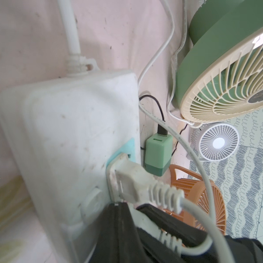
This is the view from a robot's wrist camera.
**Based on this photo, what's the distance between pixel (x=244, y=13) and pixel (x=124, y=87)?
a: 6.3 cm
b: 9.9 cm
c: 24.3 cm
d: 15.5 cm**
d

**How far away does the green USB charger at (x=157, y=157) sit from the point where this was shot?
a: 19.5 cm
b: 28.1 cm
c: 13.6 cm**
a

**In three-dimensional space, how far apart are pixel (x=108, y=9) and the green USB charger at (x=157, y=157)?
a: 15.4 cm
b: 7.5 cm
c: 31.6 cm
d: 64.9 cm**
a

